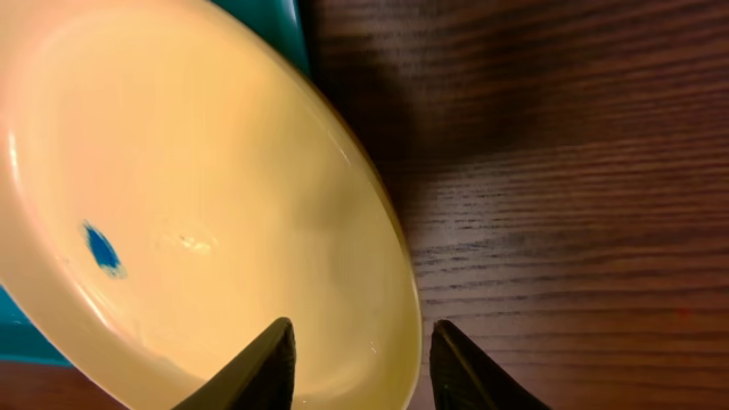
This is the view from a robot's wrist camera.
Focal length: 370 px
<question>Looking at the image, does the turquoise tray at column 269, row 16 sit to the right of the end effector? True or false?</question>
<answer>false</answer>
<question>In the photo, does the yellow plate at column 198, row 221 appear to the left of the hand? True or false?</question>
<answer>true</answer>
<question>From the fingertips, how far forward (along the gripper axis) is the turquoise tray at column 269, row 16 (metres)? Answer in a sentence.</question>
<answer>Counting only the direction the gripper points, the turquoise tray at column 269, row 16 is ahead of the jaw tips by 0.044 m.</answer>
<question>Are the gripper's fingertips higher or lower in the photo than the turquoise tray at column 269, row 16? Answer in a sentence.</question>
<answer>In the photo, the gripper's fingertips appear lower than the turquoise tray at column 269, row 16.</answer>
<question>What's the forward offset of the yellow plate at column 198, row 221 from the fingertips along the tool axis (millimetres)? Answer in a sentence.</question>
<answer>Along where the gripper points, the separation between its tips and the yellow plate at column 198, row 221 is 57 mm.</answer>
